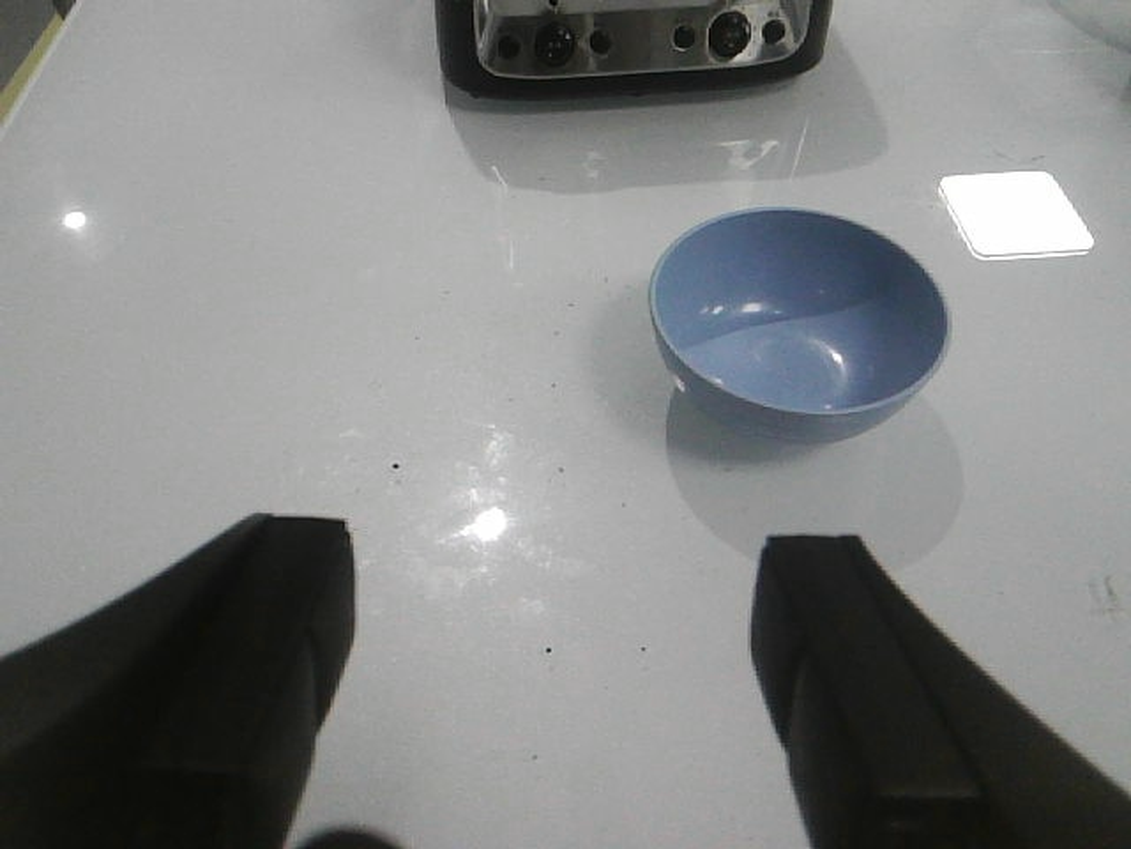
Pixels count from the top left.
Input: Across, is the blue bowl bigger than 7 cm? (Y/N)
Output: Y.
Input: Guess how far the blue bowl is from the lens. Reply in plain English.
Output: Seen from the camera, the blue bowl lies at a depth of 45.4 cm.
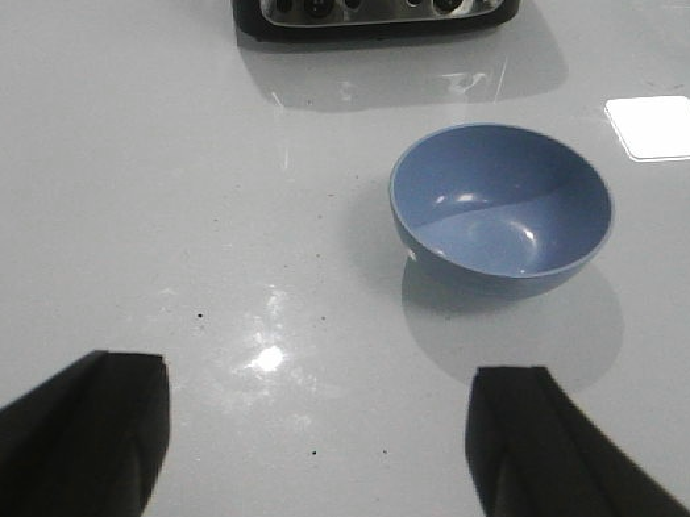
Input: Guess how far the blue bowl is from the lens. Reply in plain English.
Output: Seen from the camera, the blue bowl lies at a depth of 45.2 cm.
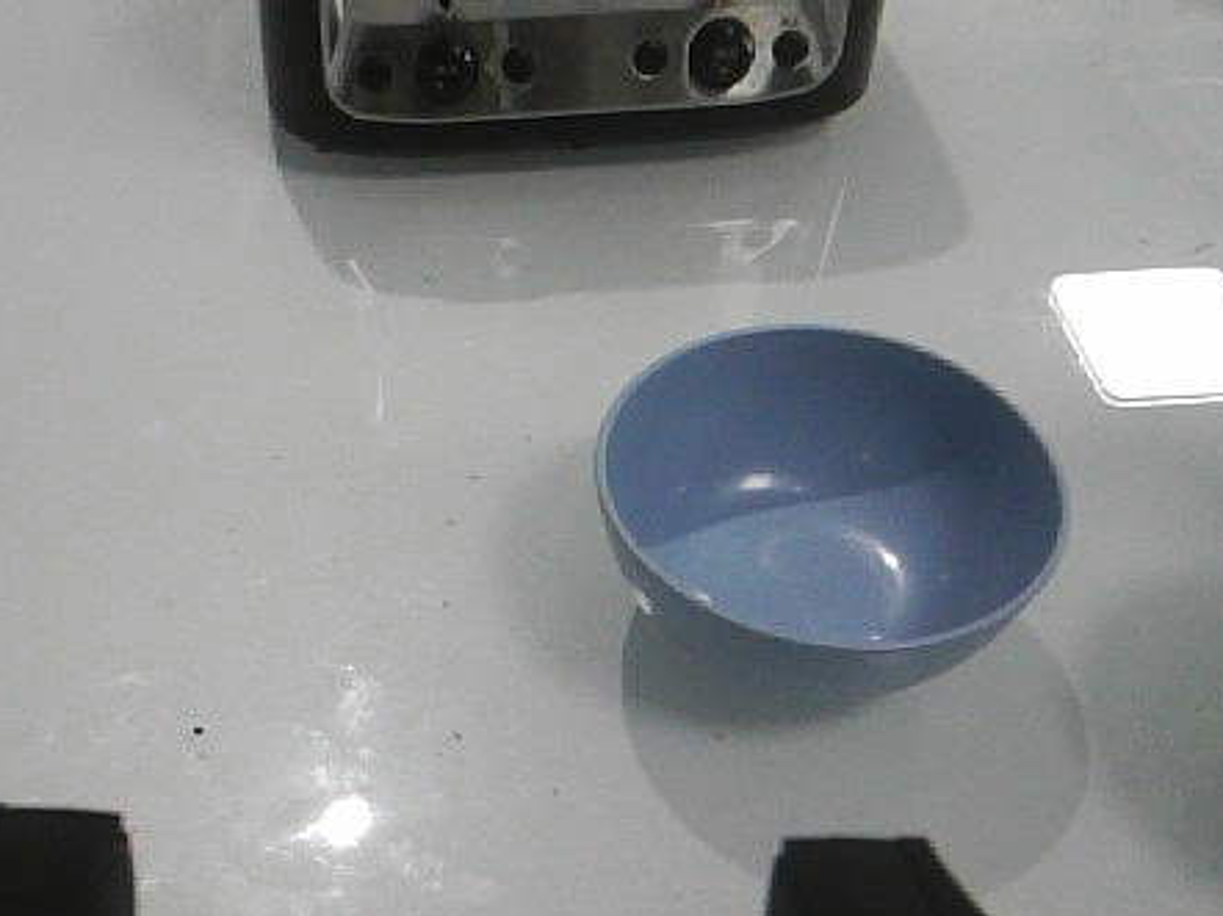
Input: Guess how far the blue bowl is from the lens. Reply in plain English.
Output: Seen from the camera, the blue bowl lies at a depth of 45.3 cm.
